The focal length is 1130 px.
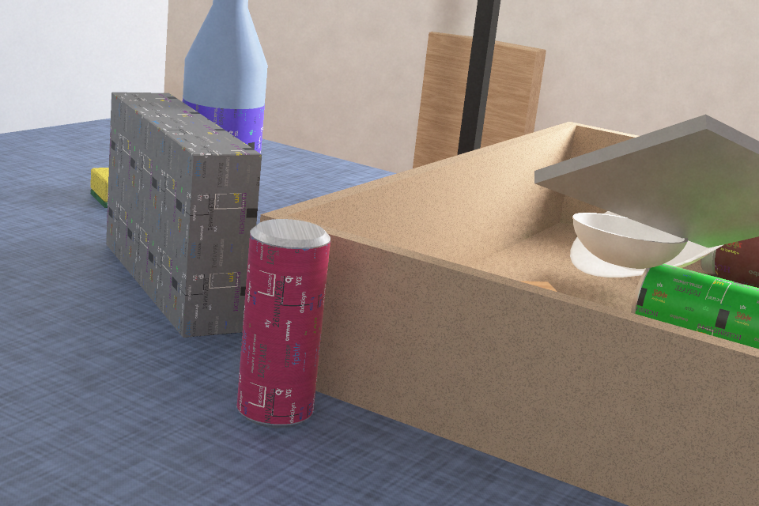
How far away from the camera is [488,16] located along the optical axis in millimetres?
3436

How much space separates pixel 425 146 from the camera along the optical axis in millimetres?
4034

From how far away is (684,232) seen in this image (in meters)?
0.957

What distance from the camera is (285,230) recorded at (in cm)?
73.6

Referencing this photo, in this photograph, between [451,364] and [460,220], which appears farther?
[460,220]

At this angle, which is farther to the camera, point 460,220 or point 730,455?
point 460,220

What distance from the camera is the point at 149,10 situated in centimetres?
163.1

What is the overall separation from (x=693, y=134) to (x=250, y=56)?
43.1cm

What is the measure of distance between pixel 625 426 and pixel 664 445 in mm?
26

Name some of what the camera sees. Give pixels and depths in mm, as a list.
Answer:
- bowl [626,246]: 930 mm
- tray [672,181]: 839 mm

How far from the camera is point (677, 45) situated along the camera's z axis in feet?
12.655

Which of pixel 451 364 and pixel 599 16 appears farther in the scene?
pixel 599 16

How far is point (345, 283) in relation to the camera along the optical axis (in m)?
0.789

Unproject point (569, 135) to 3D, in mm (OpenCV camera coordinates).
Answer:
(217, -134, 1287)

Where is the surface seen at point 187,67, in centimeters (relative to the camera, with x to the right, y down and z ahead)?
(-17.4, -16.8, 102.2)

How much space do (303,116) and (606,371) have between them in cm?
344.2

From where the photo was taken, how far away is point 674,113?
12.880 ft

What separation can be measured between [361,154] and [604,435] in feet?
11.210
